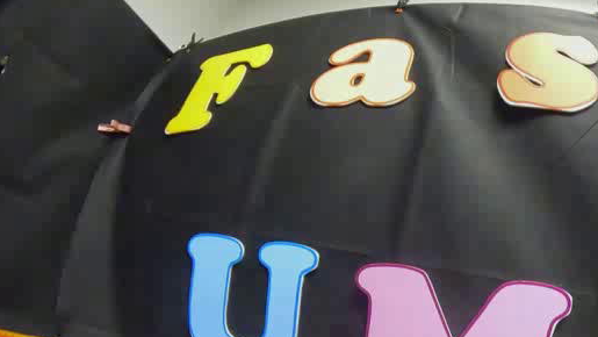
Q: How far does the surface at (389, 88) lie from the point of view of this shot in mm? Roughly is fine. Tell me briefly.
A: Roughly 710 mm from the viewpoint.
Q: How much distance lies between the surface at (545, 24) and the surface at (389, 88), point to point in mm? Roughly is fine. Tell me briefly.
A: roughly 385 mm
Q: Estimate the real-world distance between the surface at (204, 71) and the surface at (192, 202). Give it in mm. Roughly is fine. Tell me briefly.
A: Estimated: 417 mm.
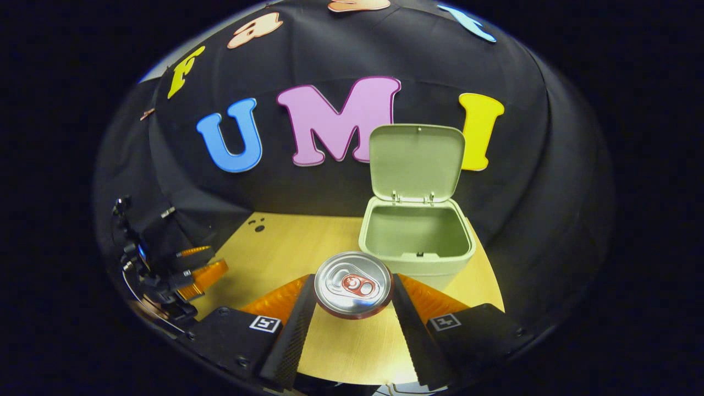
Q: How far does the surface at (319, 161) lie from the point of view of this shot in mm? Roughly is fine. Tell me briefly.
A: Roughly 549 mm from the viewpoint.
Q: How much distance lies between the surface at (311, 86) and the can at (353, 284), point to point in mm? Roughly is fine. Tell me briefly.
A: roughly 511 mm
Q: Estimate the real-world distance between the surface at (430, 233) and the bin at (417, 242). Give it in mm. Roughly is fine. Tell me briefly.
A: Estimated: 65 mm.
